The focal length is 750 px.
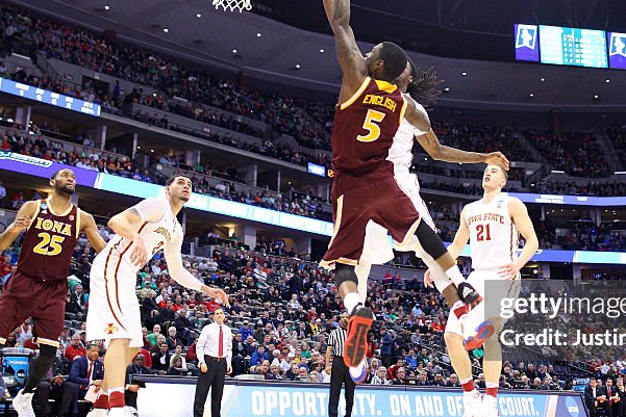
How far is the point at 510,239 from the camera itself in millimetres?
6484

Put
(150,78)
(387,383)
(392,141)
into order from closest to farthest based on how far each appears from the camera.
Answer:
(392,141) < (387,383) < (150,78)

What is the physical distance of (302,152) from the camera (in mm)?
35573

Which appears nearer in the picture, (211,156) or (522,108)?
(211,156)

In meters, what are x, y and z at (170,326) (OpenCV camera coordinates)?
(-2.83, 2.35, 15.26)

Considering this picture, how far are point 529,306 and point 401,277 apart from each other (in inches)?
238

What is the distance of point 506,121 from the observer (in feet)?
138

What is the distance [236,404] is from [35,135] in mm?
18795

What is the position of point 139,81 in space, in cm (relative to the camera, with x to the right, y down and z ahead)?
(-731, -539, 3238)

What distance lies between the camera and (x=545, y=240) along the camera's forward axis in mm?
37921

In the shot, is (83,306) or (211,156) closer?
(83,306)

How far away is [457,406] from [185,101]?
21.7 m

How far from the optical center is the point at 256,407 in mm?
11802

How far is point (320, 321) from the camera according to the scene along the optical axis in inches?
857

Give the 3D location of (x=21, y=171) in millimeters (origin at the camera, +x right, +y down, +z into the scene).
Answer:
(-9642, -1253, 25798)

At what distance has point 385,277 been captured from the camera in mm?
33957

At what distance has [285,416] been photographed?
12.0m

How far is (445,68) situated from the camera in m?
35.8

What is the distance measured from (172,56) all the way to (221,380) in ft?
89.3

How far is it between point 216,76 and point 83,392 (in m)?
26.7

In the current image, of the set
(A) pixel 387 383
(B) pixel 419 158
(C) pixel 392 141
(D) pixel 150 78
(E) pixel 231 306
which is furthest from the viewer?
(B) pixel 419 158

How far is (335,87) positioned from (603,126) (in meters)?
16.1

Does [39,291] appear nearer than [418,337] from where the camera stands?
Yes
